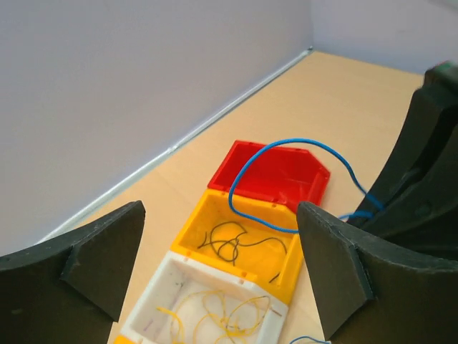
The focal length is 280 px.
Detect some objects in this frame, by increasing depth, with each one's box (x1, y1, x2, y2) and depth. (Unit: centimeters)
- yellow cable: [157, 290, 271, 344]; 38.6 cm
- white plastic bin: [121, 252, 288, 344]; 42.5 cm
- black cable: [197, 221, 287, 283]; 47.7 cm
- yellow plastic bin: [170, 189, 303, 305]; 49.4 cm
- red plastic bin: [208, 140, 330, 214]; 53.3 cm

